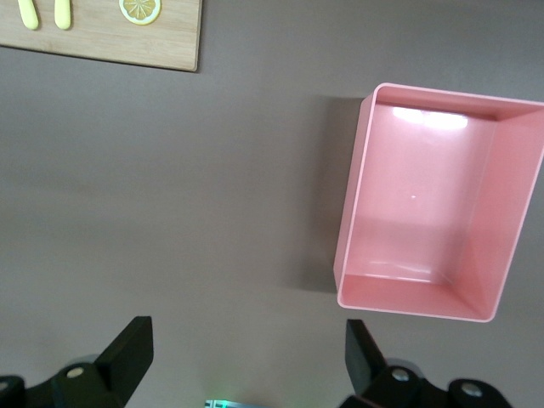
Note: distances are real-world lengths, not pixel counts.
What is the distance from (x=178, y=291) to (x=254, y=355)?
192mm

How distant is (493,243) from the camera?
1.638ft

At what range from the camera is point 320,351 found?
62.2 centimetres

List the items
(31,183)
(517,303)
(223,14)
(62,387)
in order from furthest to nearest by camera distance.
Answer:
(517,303) > (31,183) > (223,14) > (62,387)

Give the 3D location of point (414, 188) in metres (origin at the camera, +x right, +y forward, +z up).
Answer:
(0.234, 0.547, 0.029)

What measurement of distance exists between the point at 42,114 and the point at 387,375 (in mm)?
618

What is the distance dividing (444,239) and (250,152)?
365mm

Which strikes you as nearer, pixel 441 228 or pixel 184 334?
pixel 441 228

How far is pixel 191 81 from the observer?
51.0 cm

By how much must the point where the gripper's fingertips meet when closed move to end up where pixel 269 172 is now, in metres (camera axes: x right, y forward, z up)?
(0.002, 0.379, 0.114)

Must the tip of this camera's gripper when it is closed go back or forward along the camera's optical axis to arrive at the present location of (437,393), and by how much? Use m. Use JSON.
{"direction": "back", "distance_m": 0.061}

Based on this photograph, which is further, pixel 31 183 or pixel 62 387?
pixel 31 183

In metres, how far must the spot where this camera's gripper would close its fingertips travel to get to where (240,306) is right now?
0.46

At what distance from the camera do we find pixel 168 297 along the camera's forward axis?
59.9 cm

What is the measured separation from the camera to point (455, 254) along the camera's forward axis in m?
0.57

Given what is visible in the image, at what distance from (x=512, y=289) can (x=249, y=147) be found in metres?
0.53

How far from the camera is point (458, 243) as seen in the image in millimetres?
568

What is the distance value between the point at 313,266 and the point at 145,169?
330 mm

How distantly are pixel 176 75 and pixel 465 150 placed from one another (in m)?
0.48

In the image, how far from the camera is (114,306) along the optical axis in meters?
0.60

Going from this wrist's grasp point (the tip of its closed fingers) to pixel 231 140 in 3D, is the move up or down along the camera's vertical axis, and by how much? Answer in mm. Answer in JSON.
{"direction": "up", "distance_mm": 164}

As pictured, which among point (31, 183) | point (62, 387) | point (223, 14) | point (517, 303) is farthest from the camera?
point (517, 303)

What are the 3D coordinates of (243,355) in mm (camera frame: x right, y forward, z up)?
(-59, 627, -288)

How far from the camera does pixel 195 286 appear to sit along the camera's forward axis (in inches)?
23.33

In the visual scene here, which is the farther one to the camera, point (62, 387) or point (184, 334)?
point (184, 334)

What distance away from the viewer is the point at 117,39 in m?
0.49

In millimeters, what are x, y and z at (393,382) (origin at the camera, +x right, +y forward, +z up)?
(37, 100, -54)
